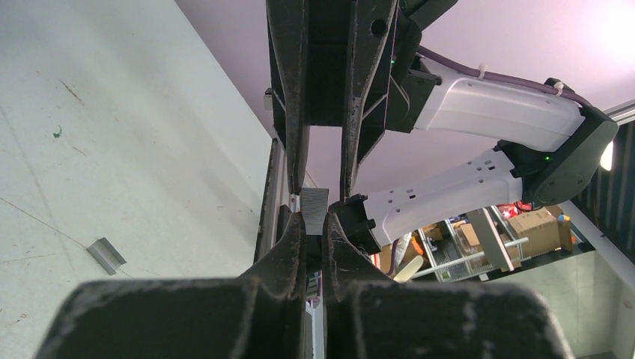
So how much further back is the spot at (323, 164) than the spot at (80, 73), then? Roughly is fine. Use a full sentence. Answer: The depth of the spot at (323, 164) exceeds that of the spot at (80, 73) by 503 millimetres.
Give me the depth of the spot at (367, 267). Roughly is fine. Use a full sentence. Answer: From the viewpoint of this photo, the spot at (367, 267) is 85 millimetres away.
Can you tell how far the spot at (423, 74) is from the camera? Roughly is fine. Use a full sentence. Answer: The camera is separated from the spot at (423, 74) by 288 millimetres.
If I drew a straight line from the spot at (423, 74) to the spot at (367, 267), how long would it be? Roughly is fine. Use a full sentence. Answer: From the spot at (423, 74) to the spot at (367, 267) it is 248 millimetres.
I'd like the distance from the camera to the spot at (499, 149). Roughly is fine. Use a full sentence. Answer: Along the camera's viewing axis, the spot at (499, 149) is 424 millimetres out.
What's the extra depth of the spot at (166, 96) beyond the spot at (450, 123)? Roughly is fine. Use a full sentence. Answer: Along the optical axis, the spot at (166, 96) is offset behind the spot at (450, 123) by 65 millimetres.
